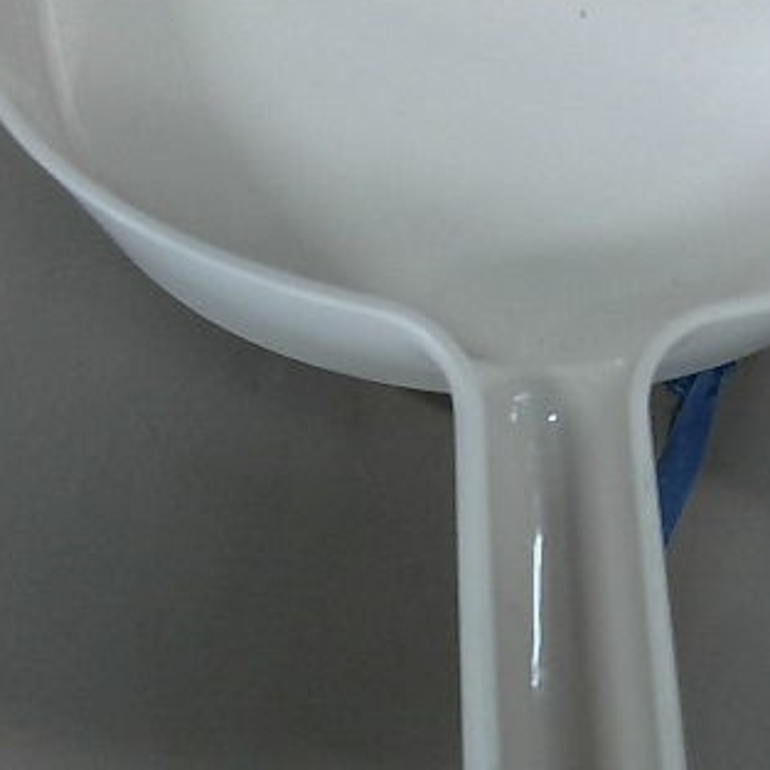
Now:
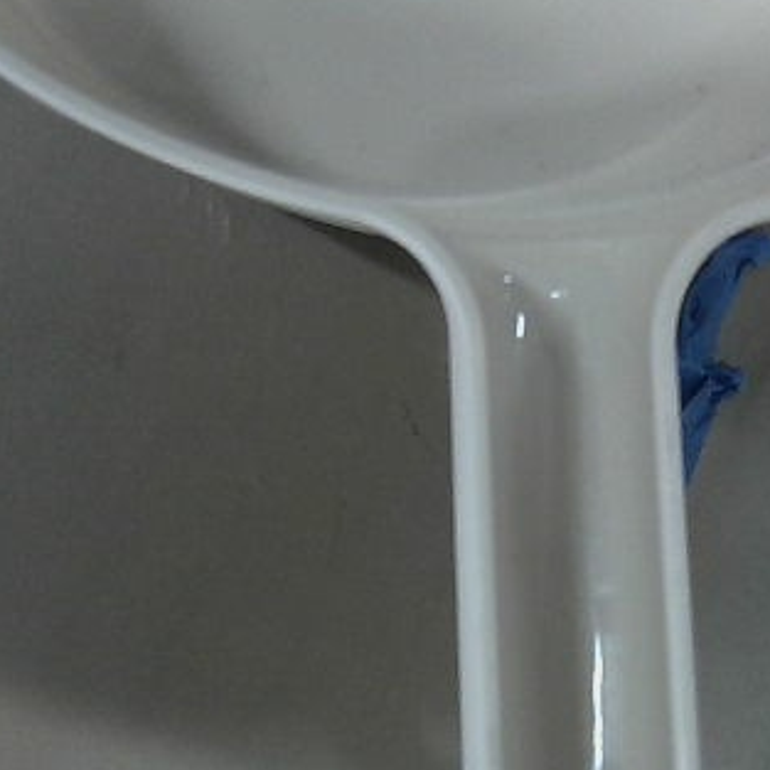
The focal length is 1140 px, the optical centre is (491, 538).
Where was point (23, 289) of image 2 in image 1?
[180, 342]
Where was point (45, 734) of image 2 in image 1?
[214, 684]
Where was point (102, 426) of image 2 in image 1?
[243, 440]
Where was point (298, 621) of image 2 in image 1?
[404, 580]
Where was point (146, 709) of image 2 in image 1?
[290, 659]
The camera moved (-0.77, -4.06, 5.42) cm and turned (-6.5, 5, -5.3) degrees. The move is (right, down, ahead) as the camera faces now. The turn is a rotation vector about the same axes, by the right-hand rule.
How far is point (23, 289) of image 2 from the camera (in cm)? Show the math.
Same point in image 1: (180, 342)
Lens distortion: small
Without the rotation = (180, 342) rotated by (6.5, -5, 5.3) degrees = (87, 163)
Parallax in y = 163 - 289 = -126 px
Pixels from centre = 163 - 538 = -375 px
Depth = (focal length * move down - pixels from centre * move ahead) / parallax = (1140 * (-4.06) - (-375) * 5.42) / (-126) = (-4628.4 - (-2032.5)) / (-126) = -2595.9 / (-126) = 20.6 cm
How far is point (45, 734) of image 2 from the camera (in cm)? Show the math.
Same point in image 1: (214, 684)
Lens distortion: small
Without the rotation = (214, 684) rotated by (6.5, -5, 5.3) degrees = (102, 525)
Parallax in y = 525 - 734 = -209 px
Pixels from centre = 525 - 538 = -13 px
Depth = (focal length * move down - pixels from centre * move ahead) / parallax = (1140 * (-4.06) - (-13) * 5.42) / (-209) = (-4628.4 - (-70.46)) / (-209) = -4557.94 / (-209) = 21.8 cm
